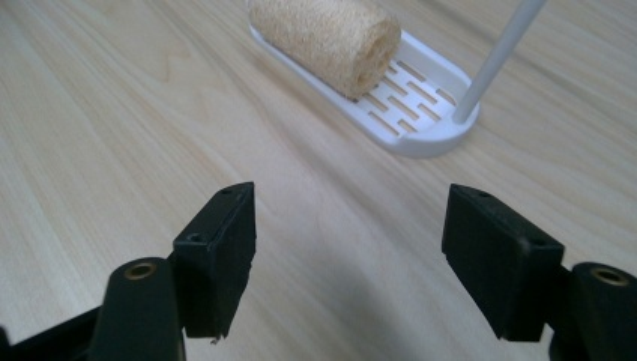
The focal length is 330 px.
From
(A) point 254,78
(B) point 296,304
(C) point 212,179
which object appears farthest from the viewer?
(A) point 254,78

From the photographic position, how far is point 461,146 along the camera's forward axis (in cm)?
18.4

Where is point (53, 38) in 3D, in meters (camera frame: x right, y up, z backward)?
(-0.174, 0.093, -0.213)

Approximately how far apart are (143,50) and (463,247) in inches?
8.71

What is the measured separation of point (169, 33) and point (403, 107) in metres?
0.163

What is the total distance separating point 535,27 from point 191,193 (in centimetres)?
26.1

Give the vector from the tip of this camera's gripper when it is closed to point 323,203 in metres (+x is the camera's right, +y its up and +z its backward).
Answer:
(-0.006, -0.005, -0.053)

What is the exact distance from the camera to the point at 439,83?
201 millimetres

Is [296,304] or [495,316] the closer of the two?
[495,316]

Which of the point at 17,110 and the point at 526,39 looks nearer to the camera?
the point at 17,110

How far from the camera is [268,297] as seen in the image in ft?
0.471

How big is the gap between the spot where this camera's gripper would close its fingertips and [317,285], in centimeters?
5.4

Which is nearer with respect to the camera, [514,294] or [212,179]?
[514,294]

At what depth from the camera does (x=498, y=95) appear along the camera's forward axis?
0.667 feet

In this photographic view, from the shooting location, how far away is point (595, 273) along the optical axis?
6.3 cm

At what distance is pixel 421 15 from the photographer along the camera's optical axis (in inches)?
9.33

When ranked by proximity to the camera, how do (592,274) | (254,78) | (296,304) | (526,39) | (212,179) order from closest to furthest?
1. (592,274)
2. (296,304)
3. (212,179)
4. (254,78)
5. (526,39)

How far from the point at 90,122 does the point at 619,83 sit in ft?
1.077

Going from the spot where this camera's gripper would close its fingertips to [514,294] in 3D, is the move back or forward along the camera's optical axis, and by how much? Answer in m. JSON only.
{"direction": "back", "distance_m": 0.042}

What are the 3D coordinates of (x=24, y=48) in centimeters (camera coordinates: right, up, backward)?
(-18.8, 8.4, -20.9)

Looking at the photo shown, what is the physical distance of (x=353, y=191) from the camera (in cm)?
16.9

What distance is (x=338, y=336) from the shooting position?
0.137 m

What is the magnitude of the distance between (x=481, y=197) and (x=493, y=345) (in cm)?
8.7

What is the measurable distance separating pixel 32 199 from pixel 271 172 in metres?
0.119

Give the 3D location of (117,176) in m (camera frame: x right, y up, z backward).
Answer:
(-0.104, 0.002, -0.169)

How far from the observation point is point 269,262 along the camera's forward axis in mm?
151

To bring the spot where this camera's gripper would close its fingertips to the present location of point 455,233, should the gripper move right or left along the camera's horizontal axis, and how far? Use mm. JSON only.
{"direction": "right", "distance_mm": 31}
